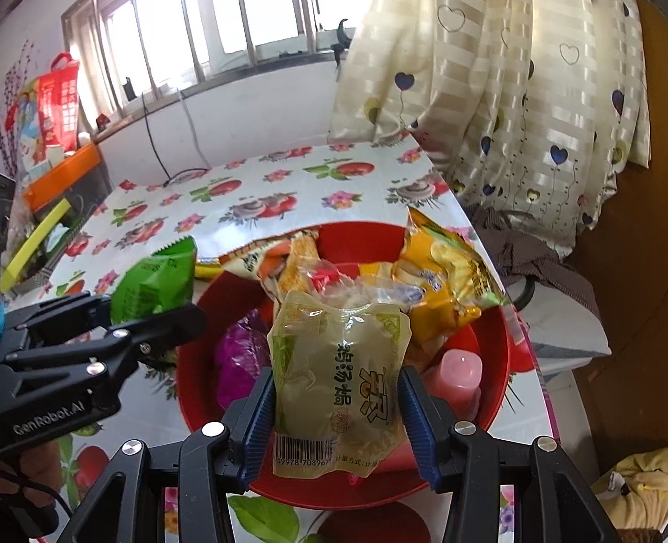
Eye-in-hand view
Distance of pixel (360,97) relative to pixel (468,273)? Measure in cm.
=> The distance is about 52.0 cm.
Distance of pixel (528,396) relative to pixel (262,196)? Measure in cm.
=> The distance is about 43.3 cm.
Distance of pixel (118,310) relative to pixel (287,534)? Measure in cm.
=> The distance is about 16.3 cm.
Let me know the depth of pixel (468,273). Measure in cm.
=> I'd say 16.3 cm.
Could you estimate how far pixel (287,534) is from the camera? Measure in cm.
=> The depth is 11.8 cm.
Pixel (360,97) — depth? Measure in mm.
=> I'd estimate 528 mm.
